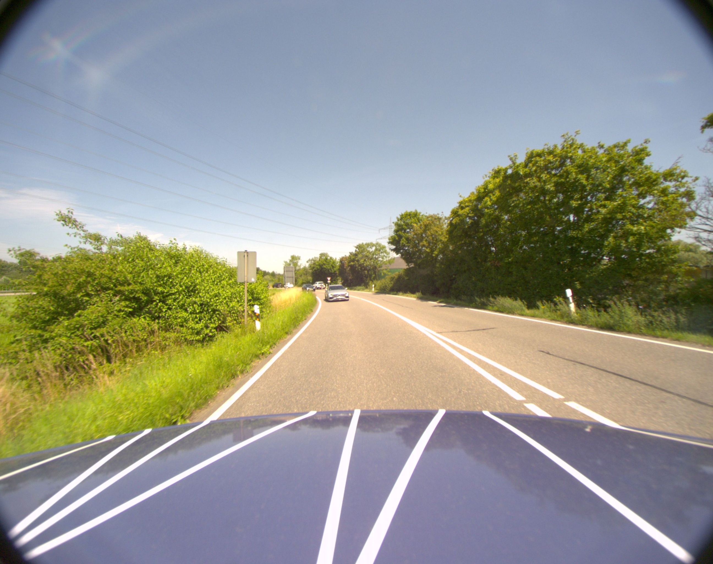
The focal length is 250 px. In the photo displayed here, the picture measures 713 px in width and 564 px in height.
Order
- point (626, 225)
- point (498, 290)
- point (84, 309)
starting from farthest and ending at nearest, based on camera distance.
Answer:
point (498, 290) > point (626, 225) > point (84, 309)

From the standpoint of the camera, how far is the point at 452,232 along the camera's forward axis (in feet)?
53.2

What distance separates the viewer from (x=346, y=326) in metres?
9.53

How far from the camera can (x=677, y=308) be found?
6.65m

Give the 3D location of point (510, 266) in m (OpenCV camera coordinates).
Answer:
(7.95, -0.93, 13.06)

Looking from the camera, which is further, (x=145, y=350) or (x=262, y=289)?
(x=262, y=289)

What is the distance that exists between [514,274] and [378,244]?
29.6 metres

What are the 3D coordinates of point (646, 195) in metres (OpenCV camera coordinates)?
(9.76, -3.02, 8.48)

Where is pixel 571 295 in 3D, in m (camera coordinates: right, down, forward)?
(8.22, 0.40, 9.63)

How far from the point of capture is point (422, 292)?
80.6 ft

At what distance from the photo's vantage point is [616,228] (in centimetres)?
922

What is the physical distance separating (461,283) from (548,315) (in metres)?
9.11

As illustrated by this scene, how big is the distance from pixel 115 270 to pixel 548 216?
14.3 meters

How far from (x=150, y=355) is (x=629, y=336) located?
35.6 ft

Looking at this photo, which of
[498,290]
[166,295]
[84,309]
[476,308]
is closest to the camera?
[84,309]

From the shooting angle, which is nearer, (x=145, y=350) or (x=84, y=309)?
(x=84, y=309)

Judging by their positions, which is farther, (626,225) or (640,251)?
(626,225)

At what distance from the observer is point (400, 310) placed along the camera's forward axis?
1377cm

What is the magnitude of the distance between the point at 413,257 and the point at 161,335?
935 inches

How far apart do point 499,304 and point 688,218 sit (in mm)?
6150

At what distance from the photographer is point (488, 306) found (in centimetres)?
1139

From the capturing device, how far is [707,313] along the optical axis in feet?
20.1

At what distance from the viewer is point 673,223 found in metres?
7.18
